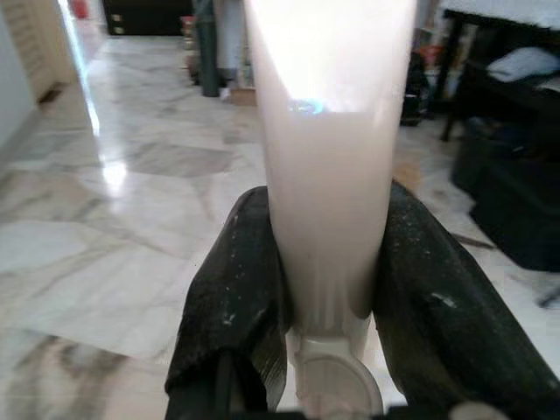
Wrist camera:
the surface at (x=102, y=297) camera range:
100.8 centimeters
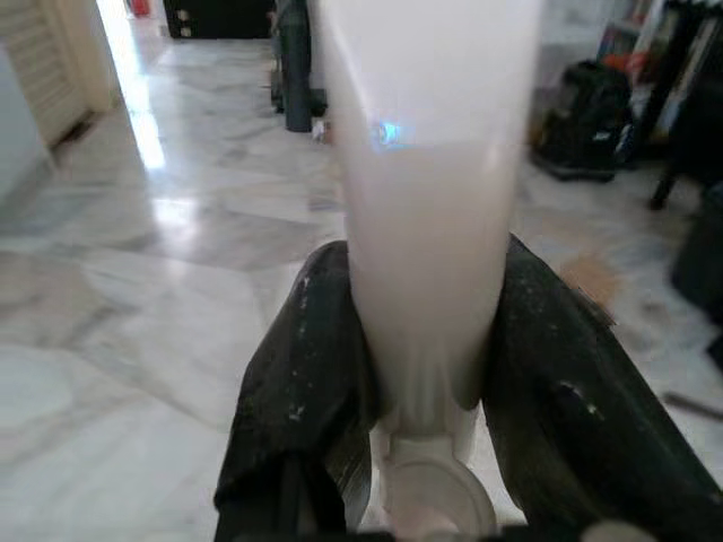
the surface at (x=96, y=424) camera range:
90.5 centimeters
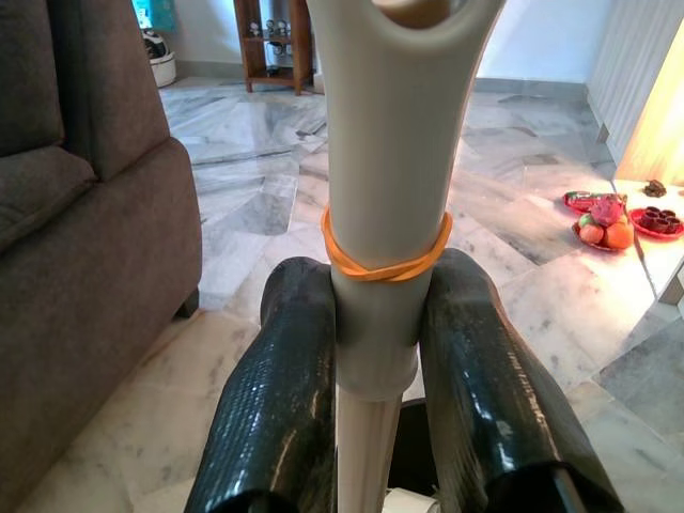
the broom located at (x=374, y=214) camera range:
6.9 centimeters
